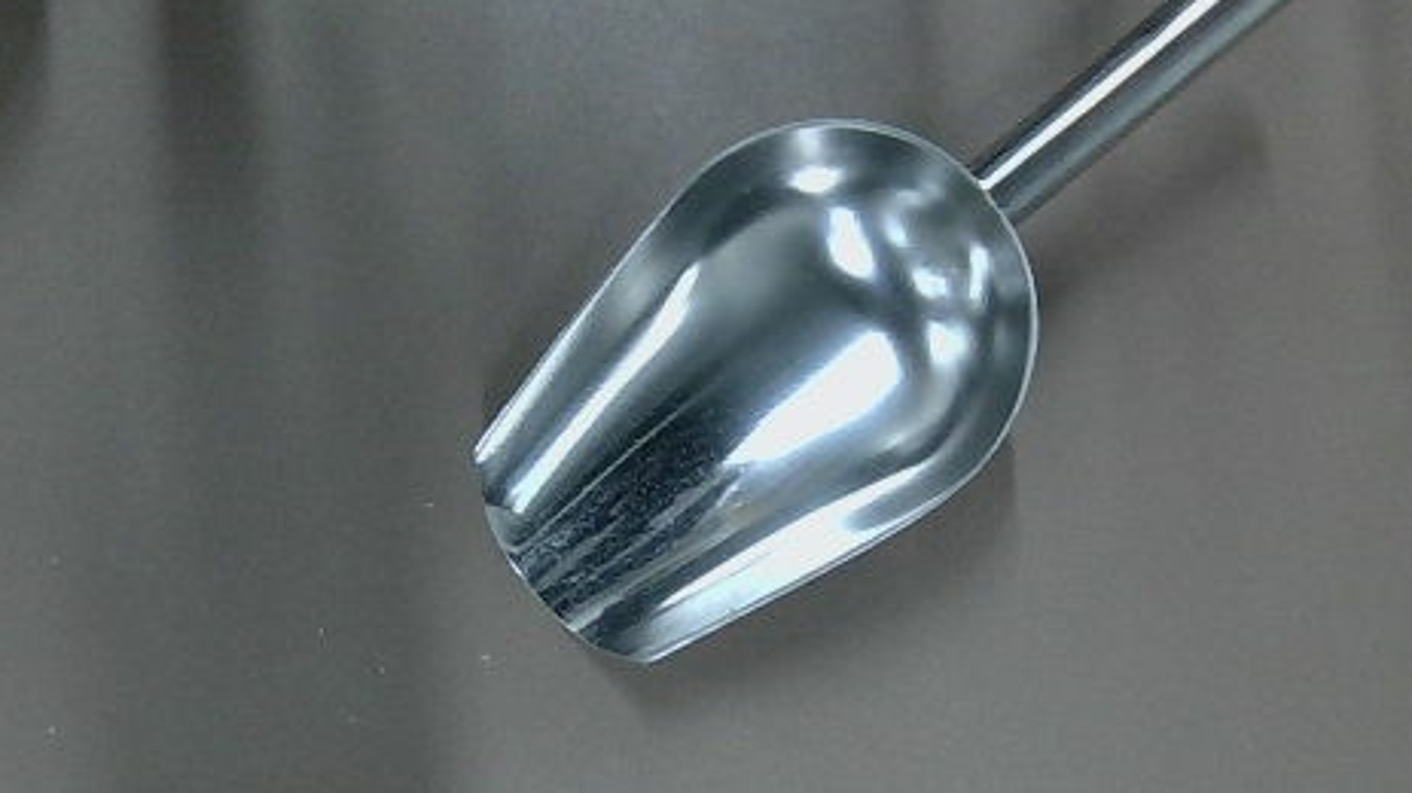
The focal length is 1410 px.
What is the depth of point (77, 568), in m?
0.367
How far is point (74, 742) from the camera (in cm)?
36.6
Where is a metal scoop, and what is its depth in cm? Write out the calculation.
Position in the image: (763, 388)
Edges: (790, 125), (1033, 368)
Apparent size = sqrt((1033 - 790)**2 + (368 - 125)**2) = 344 px
Actual size ~ 8.0 cm
Distance = focal length * actual size / apparent size = 1410 * 8.0 / 344 = 32.8 cm
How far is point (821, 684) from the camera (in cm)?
36.8
